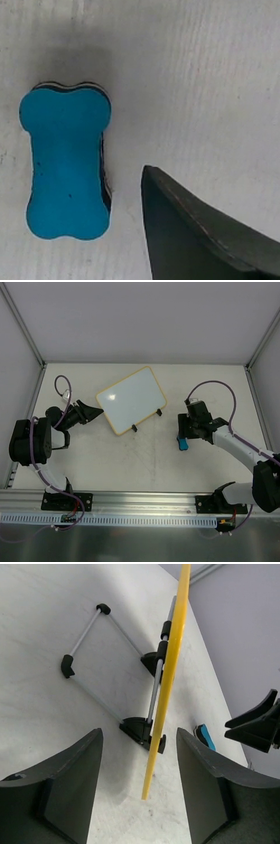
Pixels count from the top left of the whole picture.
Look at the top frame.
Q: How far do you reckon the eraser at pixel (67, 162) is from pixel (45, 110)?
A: 2.6 cm
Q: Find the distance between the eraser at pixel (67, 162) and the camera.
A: Somewhere near 19.3 cm.
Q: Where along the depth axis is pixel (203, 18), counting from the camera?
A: About 20.4 cm from the camera.
